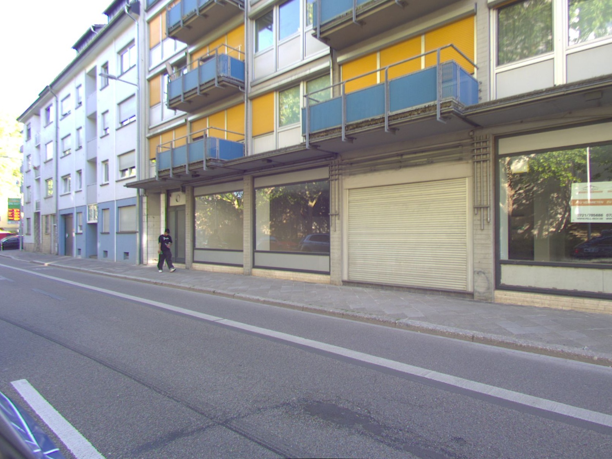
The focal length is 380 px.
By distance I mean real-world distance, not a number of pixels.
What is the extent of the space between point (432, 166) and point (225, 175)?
8.08 metres

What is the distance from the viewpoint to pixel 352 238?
33.5 ft

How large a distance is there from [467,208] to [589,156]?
8.46 feet

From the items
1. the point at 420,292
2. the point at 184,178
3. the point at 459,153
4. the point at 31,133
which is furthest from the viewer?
the point at 31,133

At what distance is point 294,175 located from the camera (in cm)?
1184

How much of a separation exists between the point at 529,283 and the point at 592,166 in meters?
6.21

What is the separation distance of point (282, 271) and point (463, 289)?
5.83 m

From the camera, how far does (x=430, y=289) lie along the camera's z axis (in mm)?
8551

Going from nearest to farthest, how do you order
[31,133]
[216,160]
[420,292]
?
[420,292], [216,160], [31,133]

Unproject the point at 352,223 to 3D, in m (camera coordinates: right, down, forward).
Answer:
(1.26, -0.15, 10.22)

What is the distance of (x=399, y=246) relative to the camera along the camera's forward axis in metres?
9.21

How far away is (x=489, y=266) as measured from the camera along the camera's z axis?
765 centimetres

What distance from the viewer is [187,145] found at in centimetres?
1331

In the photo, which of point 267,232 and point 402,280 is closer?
point 402,280

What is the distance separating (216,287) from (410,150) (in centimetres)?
646

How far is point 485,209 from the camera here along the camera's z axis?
7.67 m

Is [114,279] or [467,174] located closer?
[467,174]

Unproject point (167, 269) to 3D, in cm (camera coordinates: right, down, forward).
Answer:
(-543, 152, 1530)

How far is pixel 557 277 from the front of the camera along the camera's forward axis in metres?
6.90

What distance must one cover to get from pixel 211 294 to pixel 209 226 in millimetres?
6571

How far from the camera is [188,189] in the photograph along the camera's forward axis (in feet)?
53.0

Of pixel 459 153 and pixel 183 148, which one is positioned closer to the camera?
pixel 459 153

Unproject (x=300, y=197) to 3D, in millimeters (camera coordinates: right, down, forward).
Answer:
(-240, -1624, 19962)
